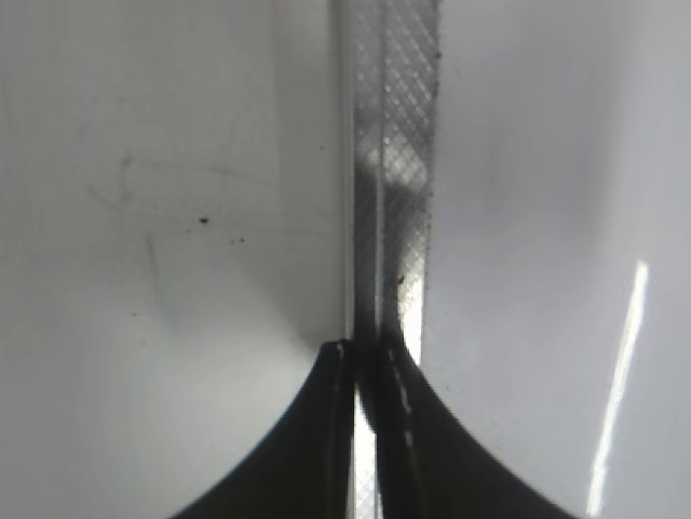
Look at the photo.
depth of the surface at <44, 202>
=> ~10 centimeters
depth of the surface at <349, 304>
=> ~12 centimeters
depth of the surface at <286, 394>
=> ~13 centimeters
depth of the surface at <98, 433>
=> ~12 centimeters
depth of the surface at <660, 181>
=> ~12 centimeters
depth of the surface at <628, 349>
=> ~13 centimeters
